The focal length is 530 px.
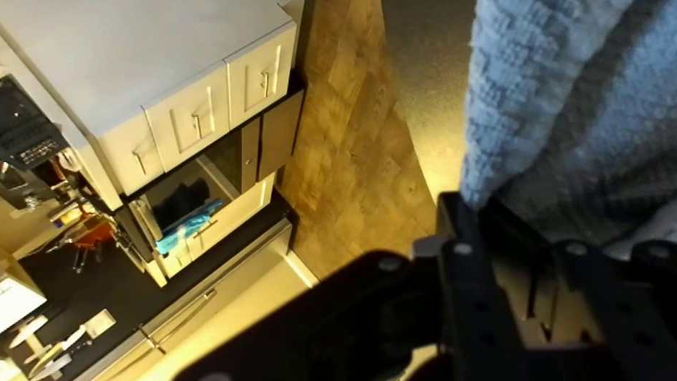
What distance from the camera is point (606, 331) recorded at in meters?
0.09

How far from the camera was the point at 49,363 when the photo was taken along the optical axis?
2762 millimetres

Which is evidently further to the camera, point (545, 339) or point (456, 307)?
point (545, 339)

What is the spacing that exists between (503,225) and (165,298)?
10.006ft

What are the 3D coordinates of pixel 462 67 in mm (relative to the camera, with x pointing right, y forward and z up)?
(85, 355, 84)

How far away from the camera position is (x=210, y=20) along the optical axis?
189.7 centimetres

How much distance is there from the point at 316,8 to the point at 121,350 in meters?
2.03

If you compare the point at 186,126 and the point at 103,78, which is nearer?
the point at 103,78

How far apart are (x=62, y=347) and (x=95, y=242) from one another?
0.54m

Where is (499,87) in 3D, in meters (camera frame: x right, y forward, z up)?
(0.042, 0.136, 0.027)

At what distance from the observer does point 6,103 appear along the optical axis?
1.75 meters

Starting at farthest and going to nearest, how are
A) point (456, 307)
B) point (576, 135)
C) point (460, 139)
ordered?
point (460, 139) > point (576, 135) > point (456, 307)

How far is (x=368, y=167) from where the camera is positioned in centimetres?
258.5

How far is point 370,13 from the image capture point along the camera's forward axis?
1.82 meters

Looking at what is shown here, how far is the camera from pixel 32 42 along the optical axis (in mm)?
1712

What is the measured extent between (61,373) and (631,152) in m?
3.12

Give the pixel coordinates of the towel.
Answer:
(552, 28)

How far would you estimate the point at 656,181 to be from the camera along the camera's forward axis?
0.16 m
